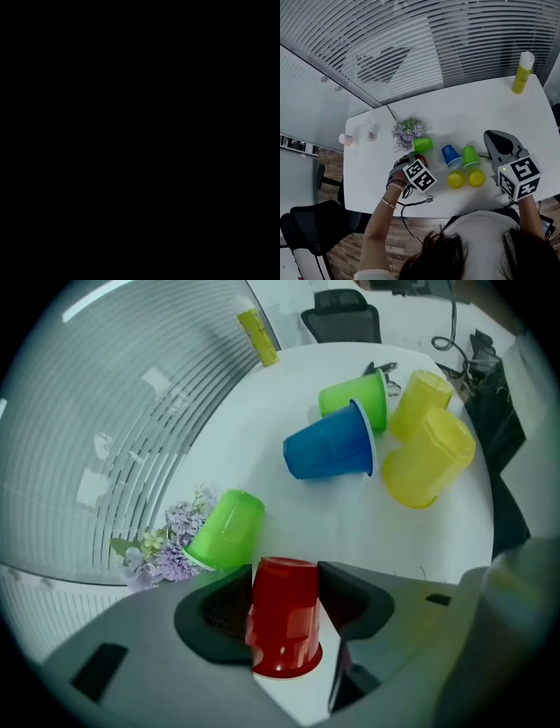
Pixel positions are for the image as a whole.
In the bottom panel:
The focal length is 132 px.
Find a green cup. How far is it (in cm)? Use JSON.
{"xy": [227, 529], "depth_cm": 10.8}
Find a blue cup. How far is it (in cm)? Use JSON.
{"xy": [331, 444], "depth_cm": 9.6}
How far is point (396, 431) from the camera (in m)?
0.128
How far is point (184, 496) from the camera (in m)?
0.236
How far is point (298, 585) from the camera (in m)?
0.071
